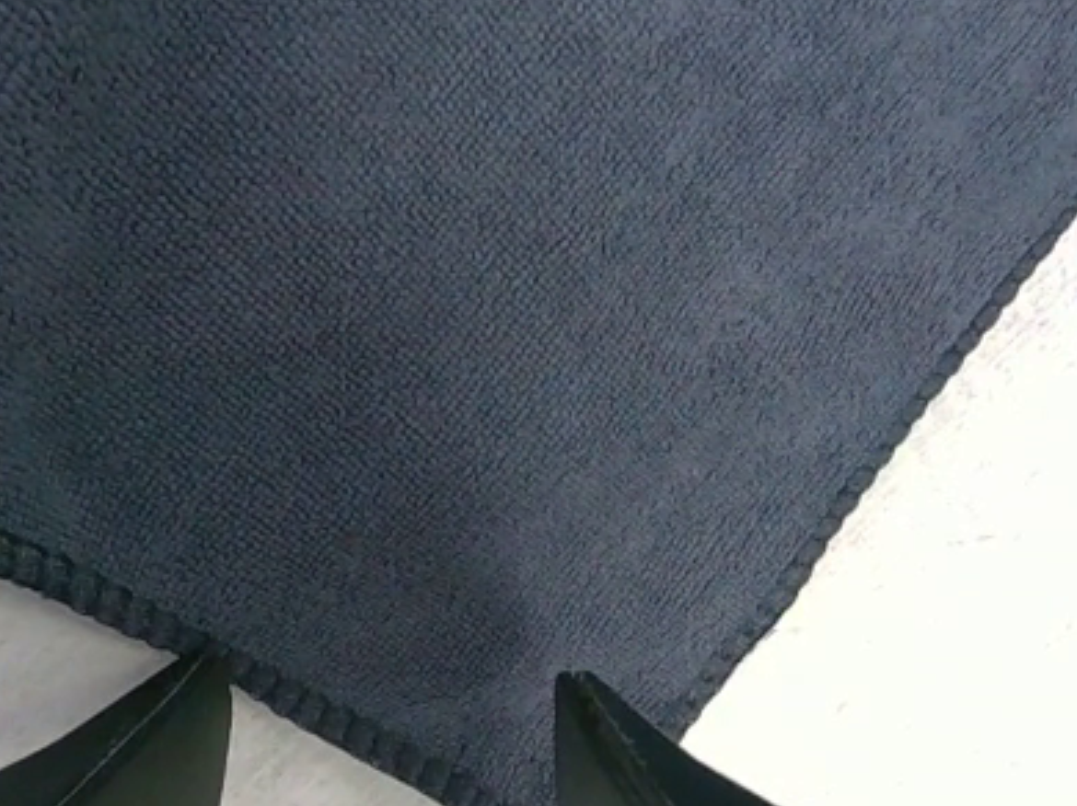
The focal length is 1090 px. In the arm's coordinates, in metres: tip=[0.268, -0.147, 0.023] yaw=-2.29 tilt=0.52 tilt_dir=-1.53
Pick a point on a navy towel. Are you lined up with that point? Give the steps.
Navy towel: pixel (412, 302)
Spot straight below the gripper: (367, 659)
Error right in the picture ≈ 0.007 m
Error up in the picture ≈ 0.051 m
Picture right, in the arm's axes = (cos(yaw), sin(yaw)) = (cos(-2.29), sin(-2.29)) = (-0.659, -0.752)
Picture up, in the arm's axes = (-sin(yaw), cos(yaw)) = (0.752, -0.659)
Move = error right · picture right + error up · picture up = 0.007 · (-0.659, -0.752) + 0.051 · (0.752, -0.659) = (0.034, -0.039) m
New position = tip + move = (0.268, -0.147) + (0.034, -0.039) = (0.302, -0.186) m
Distance to move = √(0.034² + (-0.039)²) = 0.052 m
Lined up (within 0.02 m)? 0.052 ≥ 0.02, so no
